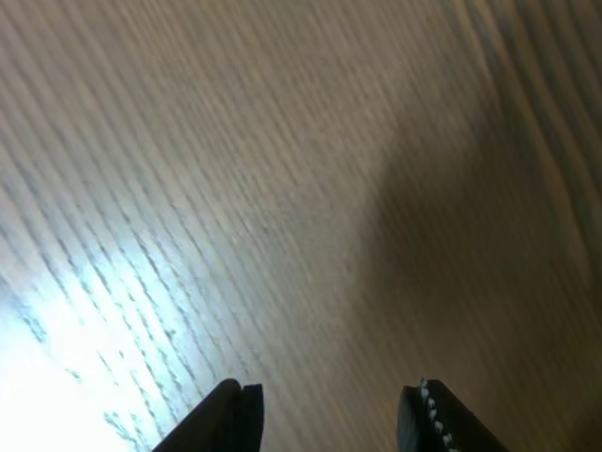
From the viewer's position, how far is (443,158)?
0.602ft

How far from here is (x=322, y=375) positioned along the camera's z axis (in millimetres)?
188

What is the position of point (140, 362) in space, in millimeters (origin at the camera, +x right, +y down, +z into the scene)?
(-60, 51, 187)

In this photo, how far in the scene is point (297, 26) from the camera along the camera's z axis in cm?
18.0

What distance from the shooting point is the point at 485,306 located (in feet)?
0.61

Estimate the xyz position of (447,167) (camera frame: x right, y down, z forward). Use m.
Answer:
(0.056, -0.022, 0.184)

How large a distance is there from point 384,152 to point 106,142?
0.334ft

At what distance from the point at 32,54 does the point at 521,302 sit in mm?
204

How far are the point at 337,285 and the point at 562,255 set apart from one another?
0.09 m

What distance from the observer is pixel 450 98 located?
0.598 ft

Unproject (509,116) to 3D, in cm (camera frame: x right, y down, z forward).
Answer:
(8.0, -4.2, 18.3)

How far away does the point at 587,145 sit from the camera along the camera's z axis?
0.18 metres

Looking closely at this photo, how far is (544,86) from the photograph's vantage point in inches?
7.19

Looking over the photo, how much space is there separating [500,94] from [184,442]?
0.17m

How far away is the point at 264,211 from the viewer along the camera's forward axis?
18.4 centimetres

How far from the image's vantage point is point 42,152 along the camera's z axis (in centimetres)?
18.2

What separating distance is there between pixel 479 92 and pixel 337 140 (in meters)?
0.06

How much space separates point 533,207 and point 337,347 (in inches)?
3.69
